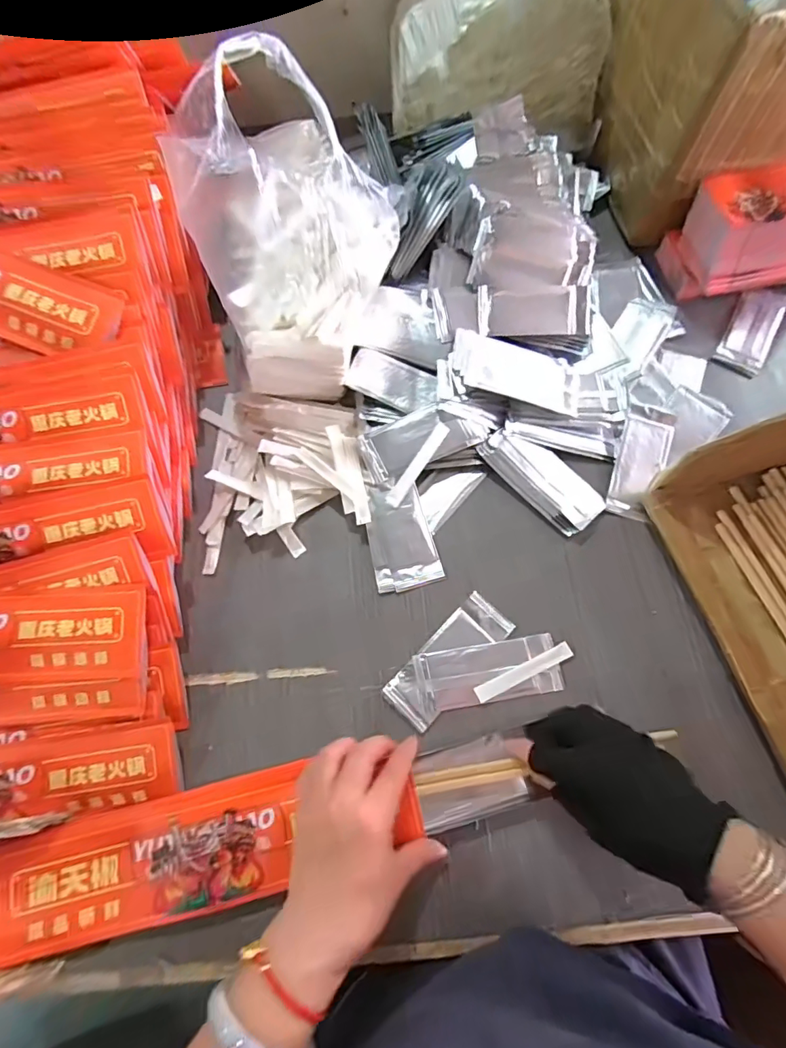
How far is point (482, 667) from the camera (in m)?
0.409
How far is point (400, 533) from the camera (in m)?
0.448
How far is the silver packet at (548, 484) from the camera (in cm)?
46.6
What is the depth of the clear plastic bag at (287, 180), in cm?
38.2
